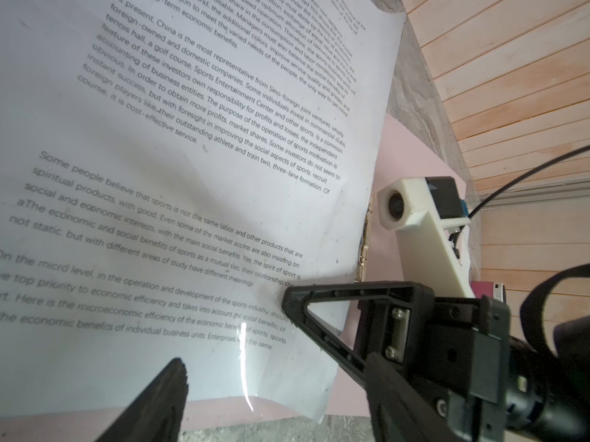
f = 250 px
- depth at point column 520, row 356: 16.0 cm
- point column 131, row 137 distance from viewpoint: 11.5 cm
- point column 106, row 164/point column 245, row 389 closer to camera: point column 106, row 164
